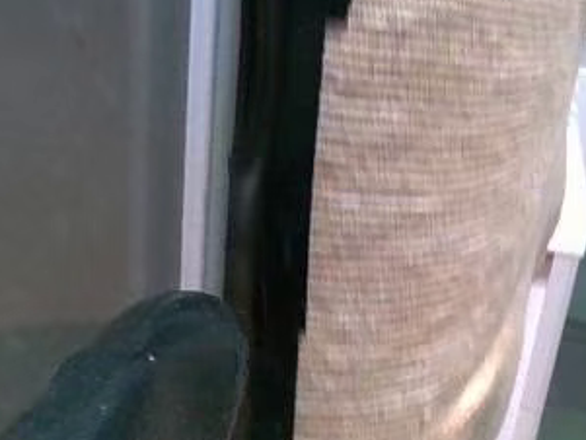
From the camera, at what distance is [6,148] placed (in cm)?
12.4

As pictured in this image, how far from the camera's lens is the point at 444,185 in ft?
0.39

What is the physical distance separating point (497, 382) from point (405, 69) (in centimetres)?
8.0

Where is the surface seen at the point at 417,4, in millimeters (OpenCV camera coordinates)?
(17, -28, 105)

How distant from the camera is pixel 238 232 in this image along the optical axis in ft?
0.40

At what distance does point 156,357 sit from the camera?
0.263 ft

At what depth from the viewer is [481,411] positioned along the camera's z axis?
154mm

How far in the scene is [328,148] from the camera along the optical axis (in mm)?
111

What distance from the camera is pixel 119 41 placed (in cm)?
11.4

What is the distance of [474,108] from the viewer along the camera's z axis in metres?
0.12

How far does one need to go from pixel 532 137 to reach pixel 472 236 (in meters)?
0.02

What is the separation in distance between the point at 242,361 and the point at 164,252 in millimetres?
26

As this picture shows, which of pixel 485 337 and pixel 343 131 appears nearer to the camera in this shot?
pixel 343 131

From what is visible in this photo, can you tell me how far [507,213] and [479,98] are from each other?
0.088 ft

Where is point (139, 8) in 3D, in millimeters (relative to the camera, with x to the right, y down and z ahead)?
(-20, -28, 112)

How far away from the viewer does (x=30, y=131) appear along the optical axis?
0.402 feet

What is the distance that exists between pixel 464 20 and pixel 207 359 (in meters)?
0.06

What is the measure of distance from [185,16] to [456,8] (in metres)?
0.04

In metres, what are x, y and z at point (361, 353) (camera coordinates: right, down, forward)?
(0.011, 0.021, 0.123)
